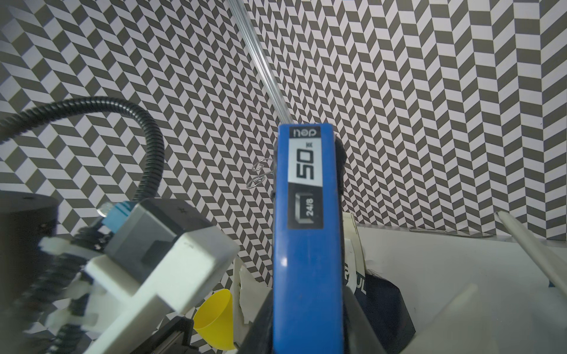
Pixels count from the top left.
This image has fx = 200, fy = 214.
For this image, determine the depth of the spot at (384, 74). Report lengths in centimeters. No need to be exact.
43 centimeters

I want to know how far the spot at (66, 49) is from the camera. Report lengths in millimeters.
370 millimeters

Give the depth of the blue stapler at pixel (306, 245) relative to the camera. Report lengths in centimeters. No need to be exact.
7 centimeters

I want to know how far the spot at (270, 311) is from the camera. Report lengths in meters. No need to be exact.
0.07 meters

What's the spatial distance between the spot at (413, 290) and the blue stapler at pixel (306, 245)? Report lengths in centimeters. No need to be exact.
47 centimeters

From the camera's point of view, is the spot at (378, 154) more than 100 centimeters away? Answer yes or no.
No

